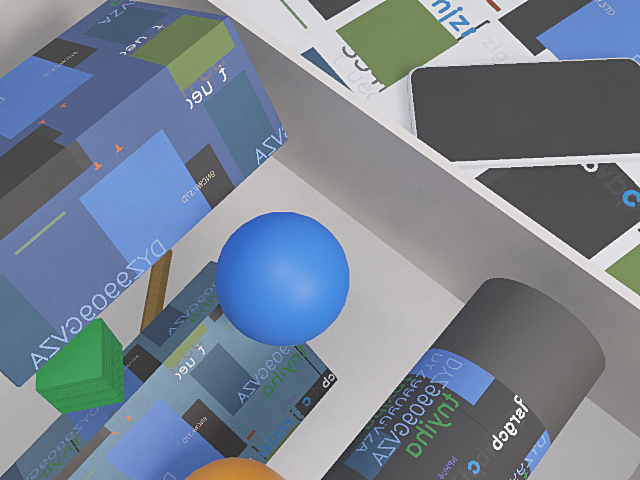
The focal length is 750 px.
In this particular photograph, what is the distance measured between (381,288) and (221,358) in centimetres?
11.9

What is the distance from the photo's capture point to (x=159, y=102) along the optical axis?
294mm

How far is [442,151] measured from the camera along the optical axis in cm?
45.0

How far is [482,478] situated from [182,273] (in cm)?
22.2

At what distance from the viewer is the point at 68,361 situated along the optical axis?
0.302m

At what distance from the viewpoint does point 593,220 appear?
1.446 ft

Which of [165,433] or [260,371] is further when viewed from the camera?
[260,371]

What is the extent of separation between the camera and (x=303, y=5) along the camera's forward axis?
19.80 inches

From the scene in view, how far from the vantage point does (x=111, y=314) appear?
0.418 metres

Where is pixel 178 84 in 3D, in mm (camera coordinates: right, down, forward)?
(-56, -62, 298)

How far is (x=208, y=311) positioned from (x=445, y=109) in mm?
212

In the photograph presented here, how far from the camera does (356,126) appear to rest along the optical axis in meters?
0.347

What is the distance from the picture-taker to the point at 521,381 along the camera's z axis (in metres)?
0.276

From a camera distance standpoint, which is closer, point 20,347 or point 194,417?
point 20,347

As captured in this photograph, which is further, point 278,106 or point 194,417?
point 278,106

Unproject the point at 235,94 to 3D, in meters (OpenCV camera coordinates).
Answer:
(-0.036, -0.062, 0.318)

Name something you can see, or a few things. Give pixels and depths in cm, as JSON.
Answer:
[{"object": "block", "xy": [84, 371], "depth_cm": 29.9}]
